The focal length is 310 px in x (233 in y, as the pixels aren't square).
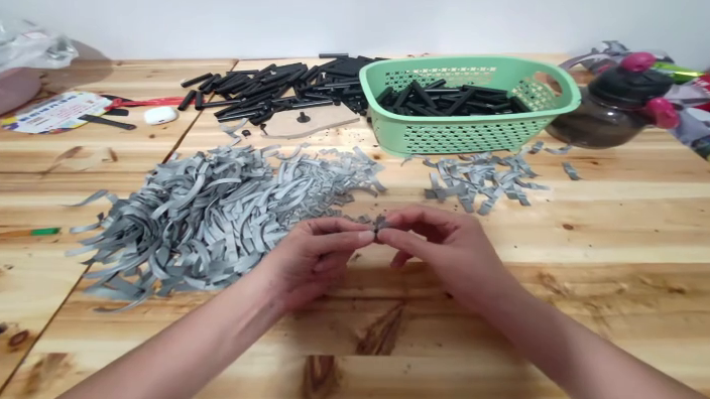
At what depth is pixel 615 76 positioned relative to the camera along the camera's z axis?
1.225 feet

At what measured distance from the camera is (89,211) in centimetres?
41.7

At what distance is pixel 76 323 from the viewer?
1.135 feet

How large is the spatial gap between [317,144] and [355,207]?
15.3 centimetres

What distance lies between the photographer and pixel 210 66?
0.636 meters

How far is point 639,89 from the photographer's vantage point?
367mm

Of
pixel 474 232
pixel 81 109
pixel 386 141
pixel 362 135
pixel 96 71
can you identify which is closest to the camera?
pixel 474 232

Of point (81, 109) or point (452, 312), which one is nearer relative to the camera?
point (452, 312)

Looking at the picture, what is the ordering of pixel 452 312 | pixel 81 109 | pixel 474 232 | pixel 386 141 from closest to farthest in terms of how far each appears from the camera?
pixel 474 232 < pixel 452 312 < pixel 386 141 < pixel 81 109

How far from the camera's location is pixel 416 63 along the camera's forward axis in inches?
18.10

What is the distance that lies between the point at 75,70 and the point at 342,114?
70.5 cm

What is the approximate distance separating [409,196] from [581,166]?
0.260 meters

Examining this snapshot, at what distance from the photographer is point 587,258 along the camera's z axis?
38.0 cm

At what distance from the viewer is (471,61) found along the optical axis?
462 millimetres

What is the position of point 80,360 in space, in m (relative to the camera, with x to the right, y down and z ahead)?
(-0.241, 0.179, 0.328)

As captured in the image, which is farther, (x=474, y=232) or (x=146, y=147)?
(x=146, y=147)

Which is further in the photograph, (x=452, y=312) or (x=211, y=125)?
(x=211, y=125)

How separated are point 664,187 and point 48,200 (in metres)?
0.828

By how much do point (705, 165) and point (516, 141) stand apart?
11.14 inches

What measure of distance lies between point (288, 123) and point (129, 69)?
0.507 metres

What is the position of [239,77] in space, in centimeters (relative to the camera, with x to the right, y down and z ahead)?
(-24.8, -34.0, 59.8)

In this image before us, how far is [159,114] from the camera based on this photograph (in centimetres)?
52.1

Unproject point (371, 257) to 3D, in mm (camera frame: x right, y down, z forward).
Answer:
(18, 79, 377)
